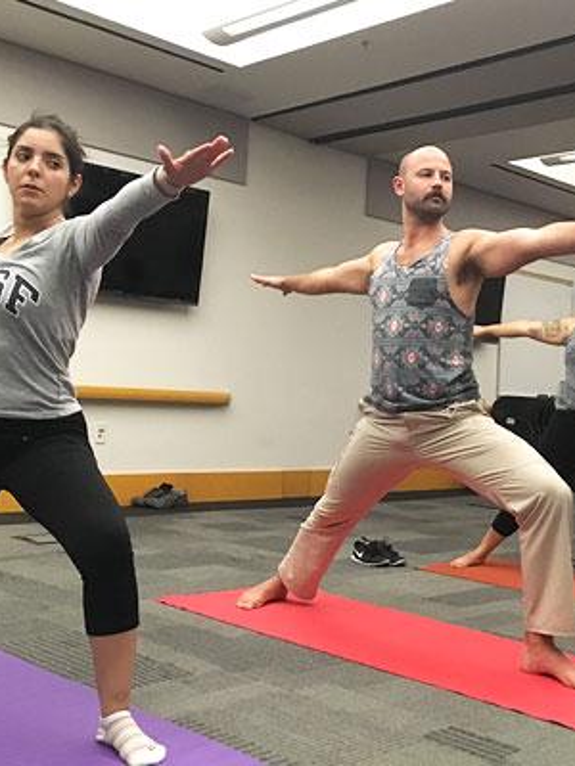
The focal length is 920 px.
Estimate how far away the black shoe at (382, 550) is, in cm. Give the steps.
Edge pixels: (351, 554), (405, 559)
Physical size across the view ~ 26.5 cm
Size in the image = sqrt((405 - 351)**2 + (559 - 554)**2) = 54 px
Depth = focal length * physical size / size in the image = 920 * 26.5 / 54 = 451.5 cm
